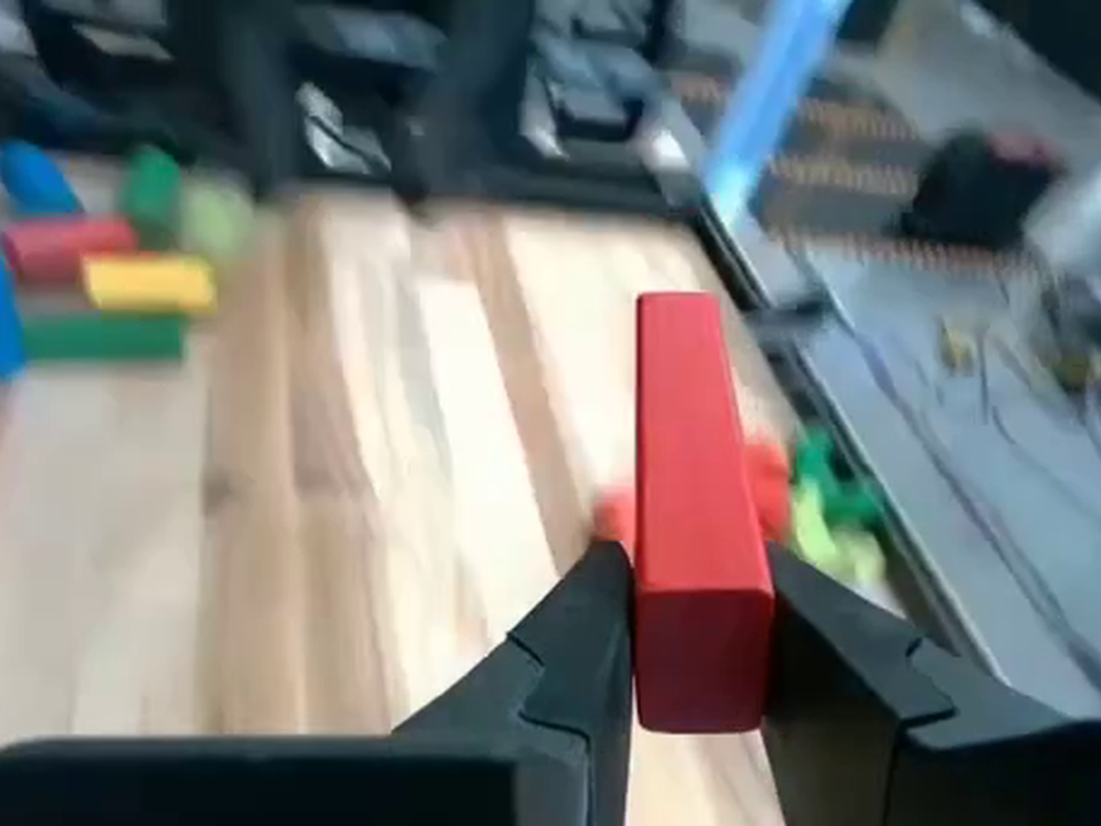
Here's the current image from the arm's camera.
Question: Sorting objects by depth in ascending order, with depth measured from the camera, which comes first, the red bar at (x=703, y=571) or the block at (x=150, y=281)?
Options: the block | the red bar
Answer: the red bar

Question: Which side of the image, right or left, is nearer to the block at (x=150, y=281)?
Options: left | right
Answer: left

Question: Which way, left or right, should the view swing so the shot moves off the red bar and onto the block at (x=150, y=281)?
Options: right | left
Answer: left

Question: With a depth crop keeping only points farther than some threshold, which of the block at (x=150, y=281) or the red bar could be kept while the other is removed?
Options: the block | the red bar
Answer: the block

